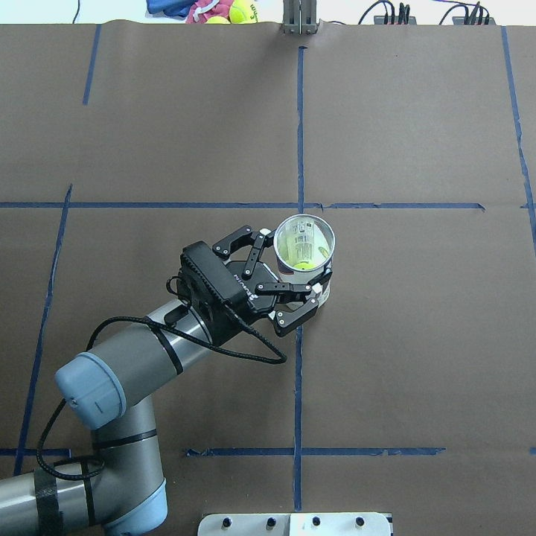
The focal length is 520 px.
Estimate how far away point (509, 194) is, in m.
0.906
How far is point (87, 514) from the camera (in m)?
0.576
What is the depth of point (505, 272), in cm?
85.8
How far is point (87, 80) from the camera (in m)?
0.984
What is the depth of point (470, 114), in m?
0.970
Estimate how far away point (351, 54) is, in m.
1.017
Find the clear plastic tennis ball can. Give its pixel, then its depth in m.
(300, 240), 0.717 m
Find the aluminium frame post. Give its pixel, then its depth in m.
(299, 16), 0.991 m
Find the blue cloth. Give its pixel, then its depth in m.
(179, 10), 1.177 m
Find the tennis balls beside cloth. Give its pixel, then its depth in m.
(240, 11), 1.113 m
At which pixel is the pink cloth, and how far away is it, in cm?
(200, 11), 115.8 cm
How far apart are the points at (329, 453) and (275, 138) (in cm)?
54.6
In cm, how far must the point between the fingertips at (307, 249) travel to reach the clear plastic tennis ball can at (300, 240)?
4.2
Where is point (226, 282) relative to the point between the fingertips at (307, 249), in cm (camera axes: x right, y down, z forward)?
-8.1, 3.8, -15.0
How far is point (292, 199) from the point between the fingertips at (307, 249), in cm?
24.5
